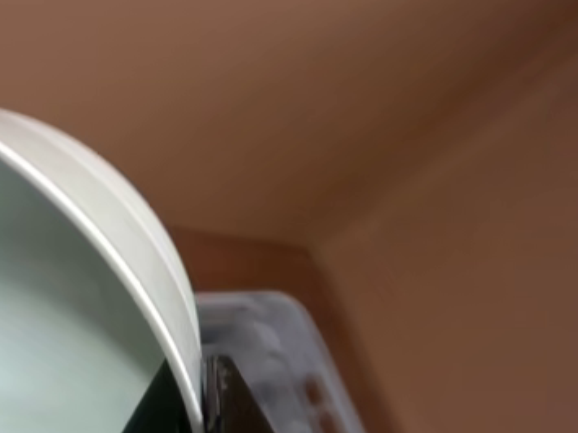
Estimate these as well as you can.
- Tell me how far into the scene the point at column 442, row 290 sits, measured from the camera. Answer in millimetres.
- It's about 639 millimetres away.
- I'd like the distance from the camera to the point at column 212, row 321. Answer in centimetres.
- Around 44.9 centimetres.
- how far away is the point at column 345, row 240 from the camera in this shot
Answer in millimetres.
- About 733 millimetres.
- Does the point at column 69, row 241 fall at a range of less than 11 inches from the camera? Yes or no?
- Yes
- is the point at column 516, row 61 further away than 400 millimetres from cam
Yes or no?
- Yes
